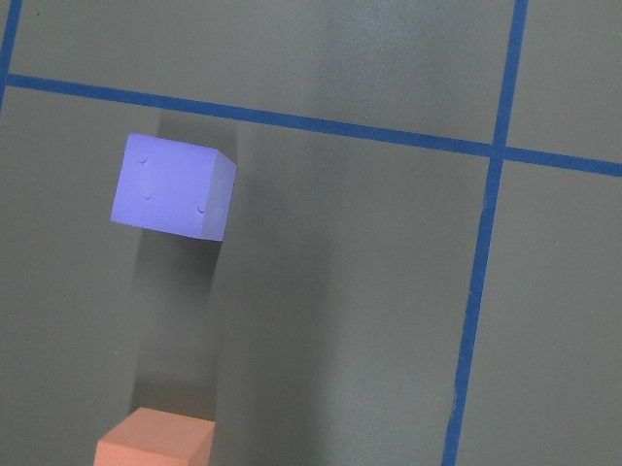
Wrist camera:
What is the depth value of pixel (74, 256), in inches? 14.0 inches
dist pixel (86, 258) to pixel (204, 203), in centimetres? 13.3 centimetres
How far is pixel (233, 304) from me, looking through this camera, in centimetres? 34.7 centimetres
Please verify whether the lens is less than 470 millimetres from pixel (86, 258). yep
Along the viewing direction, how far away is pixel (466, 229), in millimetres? 340 millimetres
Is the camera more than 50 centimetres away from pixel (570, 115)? nope
